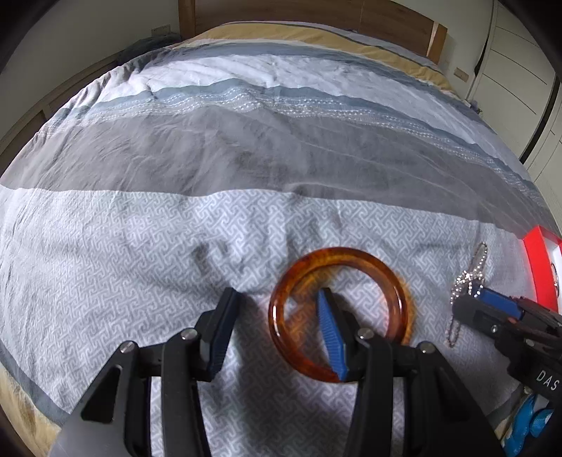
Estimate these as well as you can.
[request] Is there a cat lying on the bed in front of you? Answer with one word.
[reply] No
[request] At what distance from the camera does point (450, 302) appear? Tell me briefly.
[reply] It's about 10.7 centimetres away.
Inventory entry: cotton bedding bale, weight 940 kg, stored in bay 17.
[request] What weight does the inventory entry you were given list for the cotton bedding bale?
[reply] The cotton bedding bale is listed at 940 kg.
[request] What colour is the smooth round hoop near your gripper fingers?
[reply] Amber brown
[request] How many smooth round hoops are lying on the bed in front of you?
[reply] One
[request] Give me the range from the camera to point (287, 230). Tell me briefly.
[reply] Estimated at 12.7 centimetres.
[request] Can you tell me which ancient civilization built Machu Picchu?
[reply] Machu Picchu was built by the Inca.
